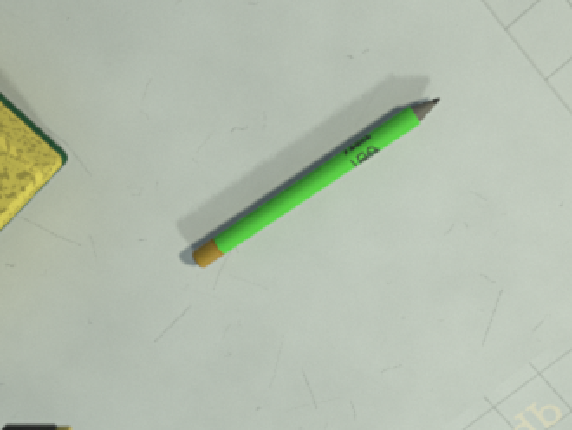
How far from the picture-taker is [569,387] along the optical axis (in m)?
0.34

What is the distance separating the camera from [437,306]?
0.34 meters

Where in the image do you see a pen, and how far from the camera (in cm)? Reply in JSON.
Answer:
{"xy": [312, 182], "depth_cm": 31.5}

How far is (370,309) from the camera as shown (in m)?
0.34

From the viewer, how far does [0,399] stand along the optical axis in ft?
1.17

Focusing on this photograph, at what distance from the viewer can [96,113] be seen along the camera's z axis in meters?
0.32

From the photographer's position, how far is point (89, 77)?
316 mm

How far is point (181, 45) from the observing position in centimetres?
31.1
